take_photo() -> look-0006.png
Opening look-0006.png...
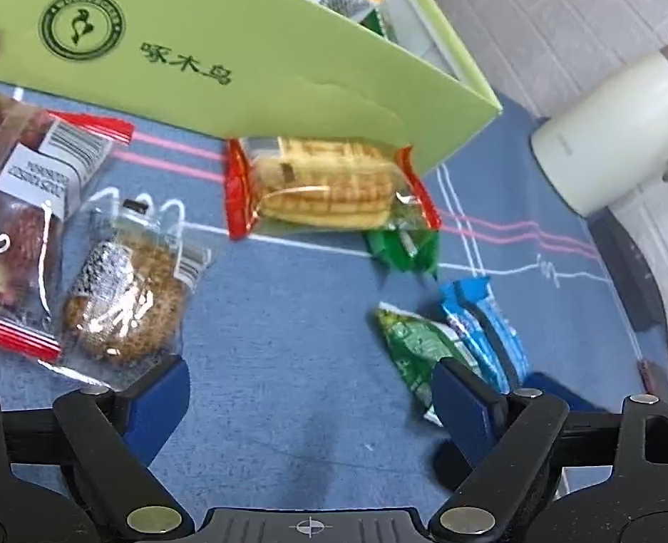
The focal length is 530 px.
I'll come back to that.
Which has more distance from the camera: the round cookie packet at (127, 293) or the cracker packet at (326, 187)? the cracker packet
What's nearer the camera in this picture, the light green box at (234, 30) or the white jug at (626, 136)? the light green box
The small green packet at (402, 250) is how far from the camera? approximately 28.0 cm
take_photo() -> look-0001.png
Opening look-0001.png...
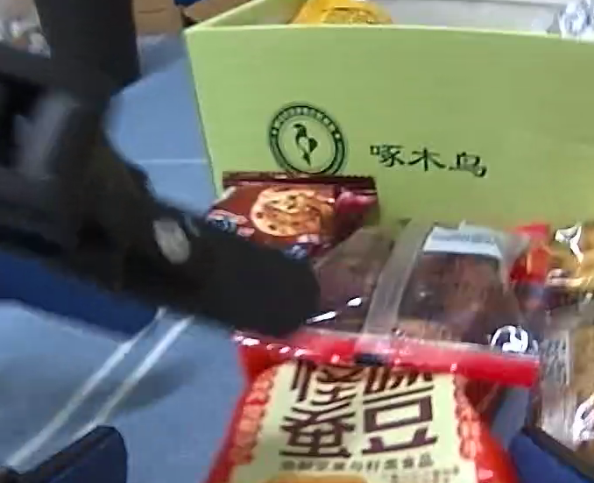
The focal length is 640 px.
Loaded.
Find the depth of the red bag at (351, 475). approximately 12.8 cm
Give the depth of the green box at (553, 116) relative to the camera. approximately 21.8 cm
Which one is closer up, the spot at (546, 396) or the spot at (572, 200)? the spot at (546, 396)
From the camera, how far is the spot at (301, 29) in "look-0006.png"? approximately 21.6 cm
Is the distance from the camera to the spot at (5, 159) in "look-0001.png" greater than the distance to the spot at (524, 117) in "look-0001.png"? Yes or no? no
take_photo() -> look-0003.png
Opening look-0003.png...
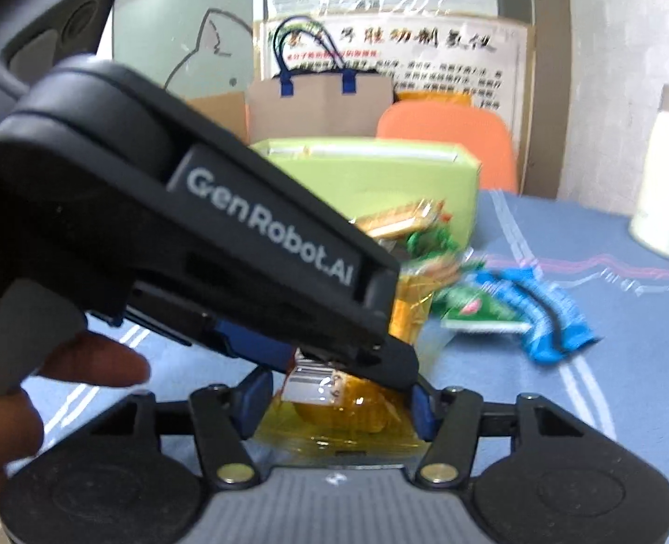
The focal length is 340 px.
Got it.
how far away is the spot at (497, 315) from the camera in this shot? approximately 20.5 cm
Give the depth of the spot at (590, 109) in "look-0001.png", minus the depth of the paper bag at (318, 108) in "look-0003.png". -71.1 cm
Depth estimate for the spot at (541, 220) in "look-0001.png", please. approximately 24.1 cm
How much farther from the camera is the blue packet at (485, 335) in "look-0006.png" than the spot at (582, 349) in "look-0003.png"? 8.8 cm
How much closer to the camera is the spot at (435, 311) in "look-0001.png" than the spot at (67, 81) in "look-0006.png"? 2.9 cm
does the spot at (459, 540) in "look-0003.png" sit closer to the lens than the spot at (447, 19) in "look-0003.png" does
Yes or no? yes
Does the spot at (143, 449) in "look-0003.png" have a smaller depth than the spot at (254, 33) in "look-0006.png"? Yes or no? yes
